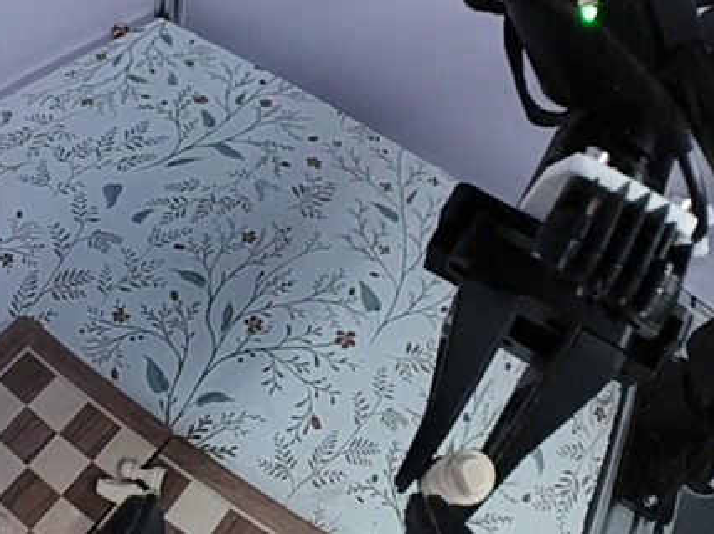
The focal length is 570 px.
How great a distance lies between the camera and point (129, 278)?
17.22 inches

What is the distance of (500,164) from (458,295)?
0.501 metres

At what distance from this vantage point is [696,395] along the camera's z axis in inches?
16.47

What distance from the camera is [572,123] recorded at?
22.2 centimetres

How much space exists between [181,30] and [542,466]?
64.9 centimetres

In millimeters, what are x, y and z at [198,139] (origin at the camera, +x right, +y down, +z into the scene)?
(-161, -130, 559)

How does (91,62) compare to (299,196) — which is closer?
(299,196)

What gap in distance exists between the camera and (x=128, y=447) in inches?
13.12

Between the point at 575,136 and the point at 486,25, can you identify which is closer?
the point at 575,136

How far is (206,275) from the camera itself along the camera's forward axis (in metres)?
0.463

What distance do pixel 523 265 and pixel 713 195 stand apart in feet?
1.738

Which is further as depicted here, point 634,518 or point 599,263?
point 634,518

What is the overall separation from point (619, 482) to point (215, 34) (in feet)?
2.412

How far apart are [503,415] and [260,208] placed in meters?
0.377

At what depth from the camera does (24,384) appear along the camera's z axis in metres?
0.334

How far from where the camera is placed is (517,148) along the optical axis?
63.2 centimetres

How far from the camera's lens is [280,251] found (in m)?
0.501

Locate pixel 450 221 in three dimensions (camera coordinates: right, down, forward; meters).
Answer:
(0.034, -0.016, 0.205)

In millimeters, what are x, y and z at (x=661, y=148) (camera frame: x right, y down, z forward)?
(129, -47, 215)

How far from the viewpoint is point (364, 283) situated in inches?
20.00

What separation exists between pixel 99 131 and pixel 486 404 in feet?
1.480

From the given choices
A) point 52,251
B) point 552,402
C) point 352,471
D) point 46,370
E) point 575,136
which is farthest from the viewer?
point 52,251

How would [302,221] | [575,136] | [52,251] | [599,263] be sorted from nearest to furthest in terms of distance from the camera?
[599,263], [575,136], [52,251], [302,221]
